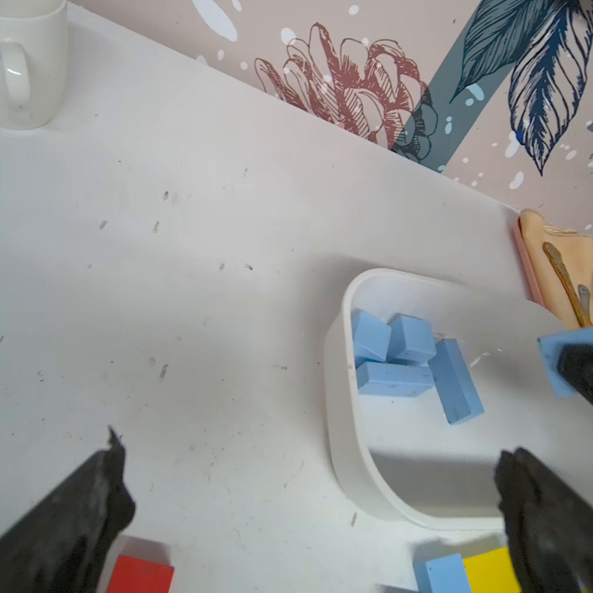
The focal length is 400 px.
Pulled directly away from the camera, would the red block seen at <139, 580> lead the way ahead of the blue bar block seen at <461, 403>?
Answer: no
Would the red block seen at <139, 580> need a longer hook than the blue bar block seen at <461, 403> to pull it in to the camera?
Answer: no
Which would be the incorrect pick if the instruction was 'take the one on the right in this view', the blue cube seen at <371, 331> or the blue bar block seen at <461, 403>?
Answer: the blue cube
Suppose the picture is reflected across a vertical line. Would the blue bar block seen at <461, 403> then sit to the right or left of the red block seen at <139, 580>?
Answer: left
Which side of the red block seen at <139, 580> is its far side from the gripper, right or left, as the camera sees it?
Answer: left
